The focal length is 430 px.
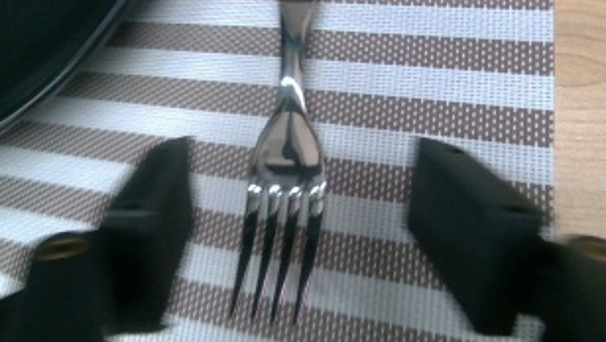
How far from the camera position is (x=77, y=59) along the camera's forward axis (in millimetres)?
126

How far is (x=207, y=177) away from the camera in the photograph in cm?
14.2

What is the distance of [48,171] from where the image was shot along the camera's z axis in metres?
0.15

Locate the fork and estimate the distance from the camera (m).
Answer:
(290, 152), 0.124 m

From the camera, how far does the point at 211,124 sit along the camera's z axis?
14.6 cm

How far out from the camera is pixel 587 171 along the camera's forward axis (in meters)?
0.13

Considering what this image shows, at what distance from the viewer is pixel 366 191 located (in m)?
0.13

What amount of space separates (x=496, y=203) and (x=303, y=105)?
7.6 cm

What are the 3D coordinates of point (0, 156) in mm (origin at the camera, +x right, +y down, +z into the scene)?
(-117, -6, 154)

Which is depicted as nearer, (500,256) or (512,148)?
(500,256)

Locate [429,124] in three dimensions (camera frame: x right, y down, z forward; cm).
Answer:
(3.9, -1.5, 13.7)

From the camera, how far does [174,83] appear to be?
0.499 ft

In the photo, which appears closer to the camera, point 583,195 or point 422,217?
point 422,217

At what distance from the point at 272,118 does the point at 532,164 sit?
0.252ft

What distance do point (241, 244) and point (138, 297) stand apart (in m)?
0.06

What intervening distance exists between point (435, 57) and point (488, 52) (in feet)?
0.05

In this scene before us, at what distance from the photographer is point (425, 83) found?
0.460 feet

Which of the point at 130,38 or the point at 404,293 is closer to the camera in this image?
the point at 404,293

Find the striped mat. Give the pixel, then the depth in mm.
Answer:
(455, 34), 143 mm
